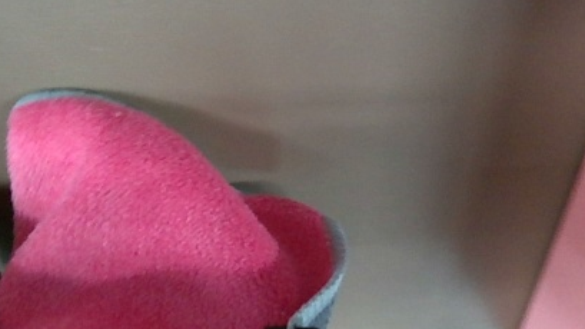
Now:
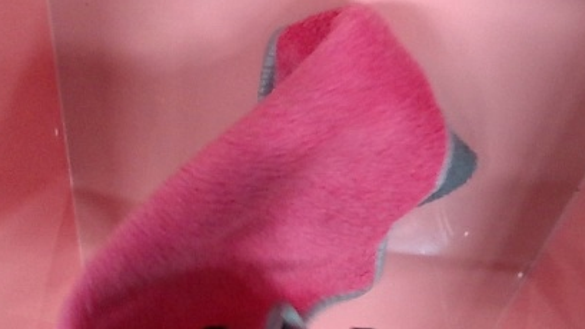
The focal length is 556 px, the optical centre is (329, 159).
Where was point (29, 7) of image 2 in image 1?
out of view
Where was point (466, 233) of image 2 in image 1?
out of view
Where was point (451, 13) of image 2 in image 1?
out of view
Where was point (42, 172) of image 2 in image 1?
out of view
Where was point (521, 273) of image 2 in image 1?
out of view
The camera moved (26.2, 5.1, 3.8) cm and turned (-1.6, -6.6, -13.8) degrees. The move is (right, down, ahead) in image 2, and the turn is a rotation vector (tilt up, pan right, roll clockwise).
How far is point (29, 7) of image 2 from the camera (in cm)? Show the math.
In image 1: out of view, so can't triangulate
Depth: about 18.6 cm
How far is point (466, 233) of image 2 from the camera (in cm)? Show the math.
In image 1: out of view, so can't triangulate
Depth: about 25.4 cm
